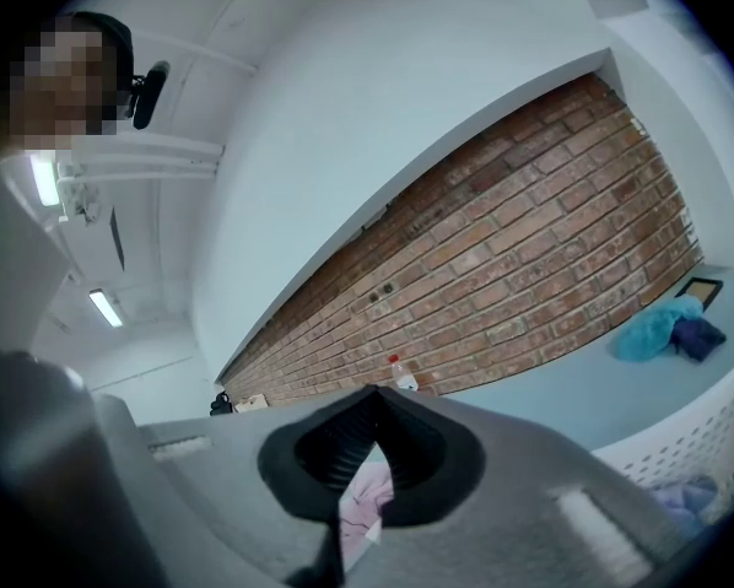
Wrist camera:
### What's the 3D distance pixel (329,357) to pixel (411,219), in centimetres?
Approximately 73.9 cm.

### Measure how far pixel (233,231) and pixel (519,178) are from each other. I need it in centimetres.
Approximately 143.5 cm.

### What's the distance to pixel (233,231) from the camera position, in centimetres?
Approximately 102.3 cm.

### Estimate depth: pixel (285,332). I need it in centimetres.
Approximately 109.3 cm.

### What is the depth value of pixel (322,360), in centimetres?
Approximately 94.1 cm.

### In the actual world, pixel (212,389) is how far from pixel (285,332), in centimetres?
Approximately 358.3 cm.

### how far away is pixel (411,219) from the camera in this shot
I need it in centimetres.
Approximately 56.3 cm.

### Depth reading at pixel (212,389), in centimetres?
Approximately 289.2 cm.

